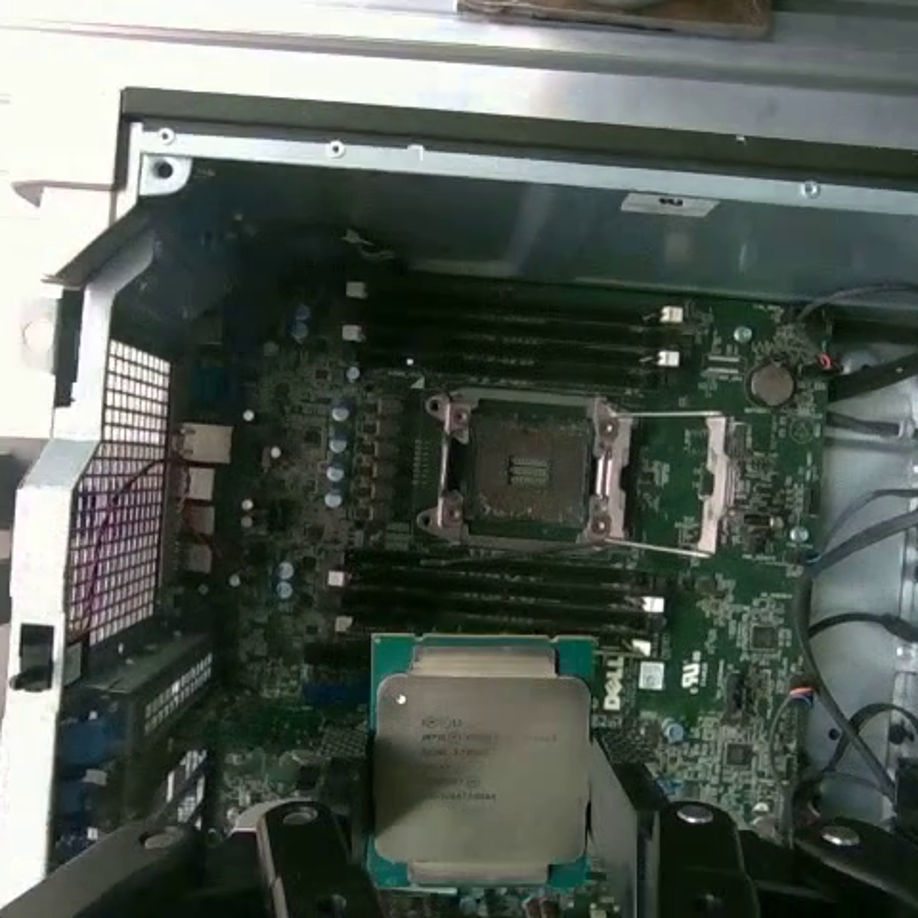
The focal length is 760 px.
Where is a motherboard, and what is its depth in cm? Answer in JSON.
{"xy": [469, 458], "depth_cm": 37.0}
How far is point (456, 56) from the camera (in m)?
0.40
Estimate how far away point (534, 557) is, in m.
0.37
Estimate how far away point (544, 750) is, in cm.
14.6
